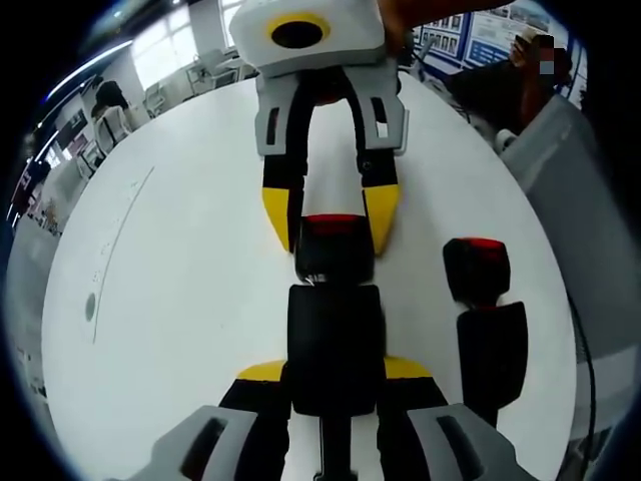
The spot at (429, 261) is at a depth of 152 millimetres.
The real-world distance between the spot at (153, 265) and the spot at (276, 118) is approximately 182 millimetres.
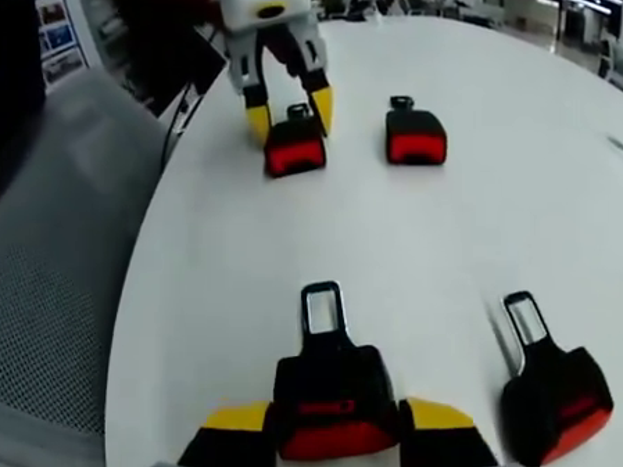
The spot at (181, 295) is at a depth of 182 millimetres.
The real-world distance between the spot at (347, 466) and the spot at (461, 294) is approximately 107 millimetres.
